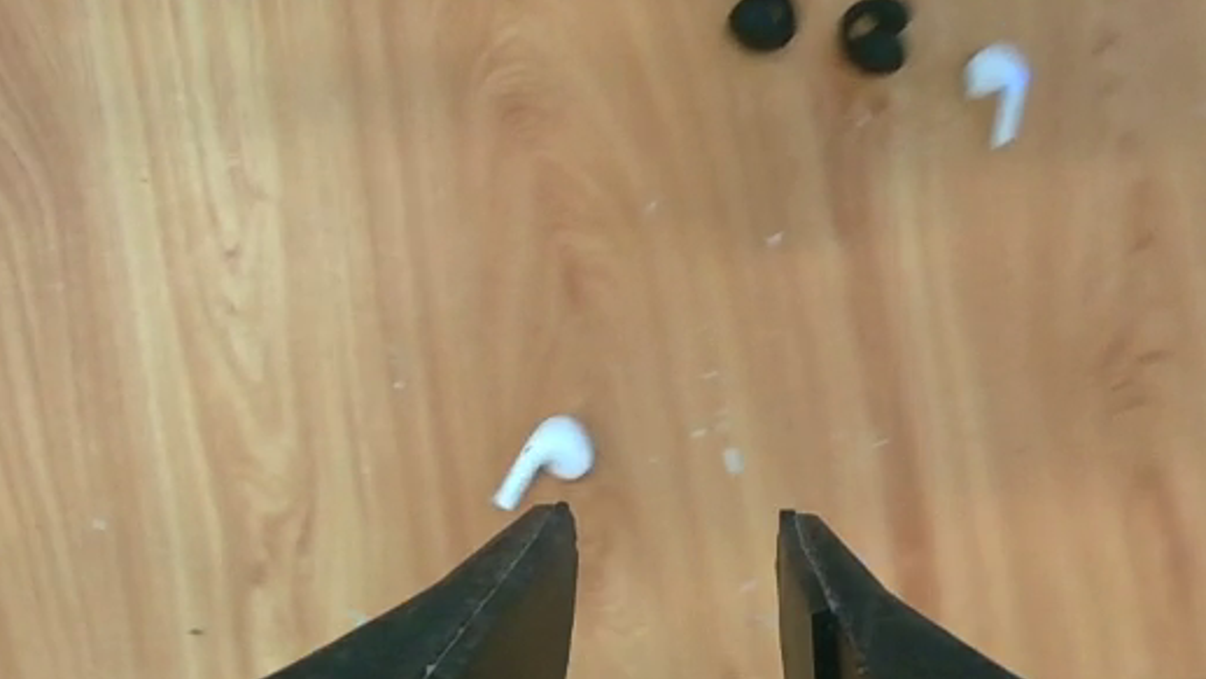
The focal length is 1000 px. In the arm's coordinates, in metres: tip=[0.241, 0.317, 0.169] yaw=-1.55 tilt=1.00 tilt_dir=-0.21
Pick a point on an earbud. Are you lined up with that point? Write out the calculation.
Earbud: pixel (556, 453)
Where the gripper would land if lowered straight down: (532, 514)
Offset right in the image ≈ 0.006 m
Offset up in the image ≈ 0.018 m
Image right, in the arm's axes = (cos(yaw), sin(yaw)) = (cos(-1.55), sin(-1.55)) = (0.021, -1.000)
Image up, in the arm's axes = (-sin(yaw), cos(yaw)) = (1.000, 0.021)
Move = offset right · image right + offset up · image up = 0.006 · (0.021, -1.000) + 0.018 · (1.000, 0.021) = (0.018, -0.006) m
New position = tip + move = (0.241, 0.317) + (0.018, -0.006) = (0.259, 0.311) m
Length of the move = √(0.018² + (-0.006)²) = 0.019 m
Lined up (within 0.02 m)? 0.019 < 0.02, so yes
